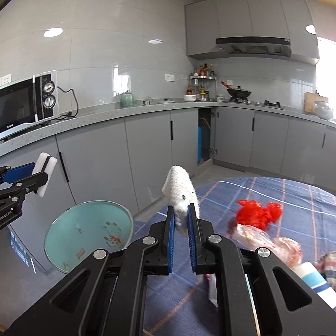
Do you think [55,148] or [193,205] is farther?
[55,148]

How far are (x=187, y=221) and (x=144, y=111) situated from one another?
90.2 centimetres

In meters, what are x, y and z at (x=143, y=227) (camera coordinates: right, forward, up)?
(-0.047, 0.287, -0.112)

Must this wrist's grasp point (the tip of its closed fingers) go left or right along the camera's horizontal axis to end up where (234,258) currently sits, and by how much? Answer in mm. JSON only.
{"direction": "right", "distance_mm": 20}

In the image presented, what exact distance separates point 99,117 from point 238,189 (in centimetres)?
68.1

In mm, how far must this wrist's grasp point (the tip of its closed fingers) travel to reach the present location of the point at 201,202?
225

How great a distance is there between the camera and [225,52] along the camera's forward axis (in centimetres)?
164.3

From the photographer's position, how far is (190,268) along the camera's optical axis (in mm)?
198

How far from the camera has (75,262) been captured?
0.33m

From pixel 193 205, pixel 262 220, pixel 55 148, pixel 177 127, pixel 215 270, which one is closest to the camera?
pixel 215 270

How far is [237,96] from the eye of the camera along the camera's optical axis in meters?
1.67

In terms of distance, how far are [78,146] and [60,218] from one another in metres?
0.45

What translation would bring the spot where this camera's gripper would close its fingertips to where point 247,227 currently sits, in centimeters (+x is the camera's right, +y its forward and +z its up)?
(10.3, 6.9, -4.9)

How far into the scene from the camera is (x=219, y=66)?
197.0 centimetres

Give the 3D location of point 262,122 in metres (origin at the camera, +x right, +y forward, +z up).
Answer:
(0.989, 1.429, 0.486)

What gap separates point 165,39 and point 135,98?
93.9 centimetres

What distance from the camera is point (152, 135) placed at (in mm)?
1053

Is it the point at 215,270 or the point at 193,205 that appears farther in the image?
the point at 193,205

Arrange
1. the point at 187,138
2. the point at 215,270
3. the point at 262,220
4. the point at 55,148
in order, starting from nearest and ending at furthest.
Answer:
the point at 215,270, the point at 262,220, the point at 55,148, the point at 187,138

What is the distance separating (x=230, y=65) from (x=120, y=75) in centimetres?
159.1

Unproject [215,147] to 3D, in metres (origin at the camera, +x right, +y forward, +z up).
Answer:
(0.586, 1.910, 0.256)

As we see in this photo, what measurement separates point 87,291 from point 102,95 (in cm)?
150.1

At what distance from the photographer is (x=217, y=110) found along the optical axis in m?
1.71

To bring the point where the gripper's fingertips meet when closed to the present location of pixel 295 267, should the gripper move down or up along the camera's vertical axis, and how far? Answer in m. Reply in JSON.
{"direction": "down", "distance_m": 0.098}

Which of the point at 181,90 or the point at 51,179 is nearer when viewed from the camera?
the point at 51,179

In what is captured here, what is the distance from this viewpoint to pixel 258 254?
0.06 m

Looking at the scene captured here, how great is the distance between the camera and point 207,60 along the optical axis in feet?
6.64
